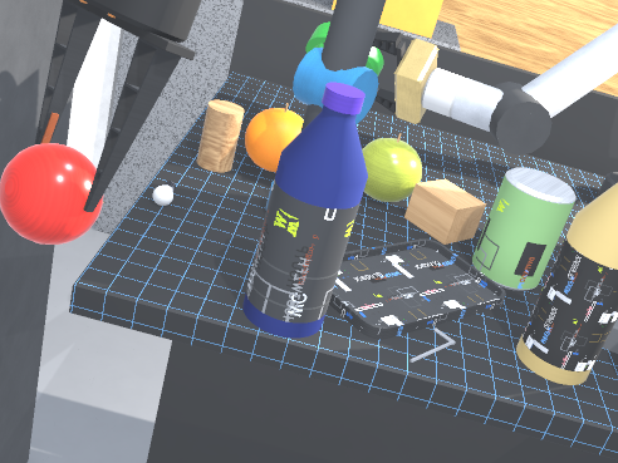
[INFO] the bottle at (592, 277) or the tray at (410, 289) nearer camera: the bottle
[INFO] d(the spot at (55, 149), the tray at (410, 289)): 37 centimeters
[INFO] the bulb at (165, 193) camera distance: 80 centimeters
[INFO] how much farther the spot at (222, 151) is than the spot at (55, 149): 36 centimeters
